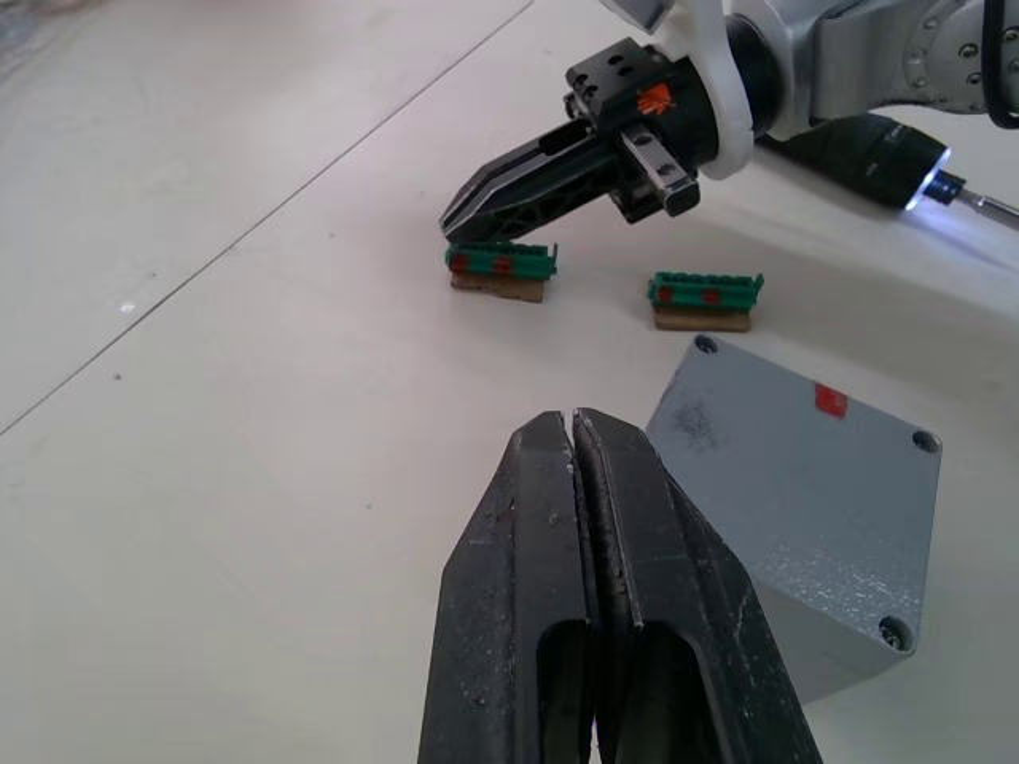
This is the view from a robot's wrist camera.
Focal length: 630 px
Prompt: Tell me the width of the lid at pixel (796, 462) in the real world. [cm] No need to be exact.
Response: 8 centimeters

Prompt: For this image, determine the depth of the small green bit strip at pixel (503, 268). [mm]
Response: 272 millimeters

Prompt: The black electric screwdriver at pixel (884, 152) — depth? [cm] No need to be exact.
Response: 33 centimeters

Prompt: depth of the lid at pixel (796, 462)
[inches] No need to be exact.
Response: 7 inches

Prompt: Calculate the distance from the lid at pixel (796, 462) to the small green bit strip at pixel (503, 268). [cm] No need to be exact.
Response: 15 centimeters

